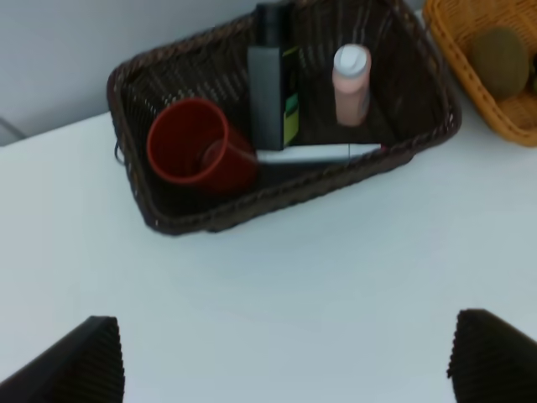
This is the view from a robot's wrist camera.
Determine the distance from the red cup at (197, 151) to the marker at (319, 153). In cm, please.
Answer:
12.5 centimetres
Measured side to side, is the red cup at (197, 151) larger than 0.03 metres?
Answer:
yep
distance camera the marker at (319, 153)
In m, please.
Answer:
0.520 metres
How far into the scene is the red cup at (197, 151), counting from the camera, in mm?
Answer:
525 millimetres
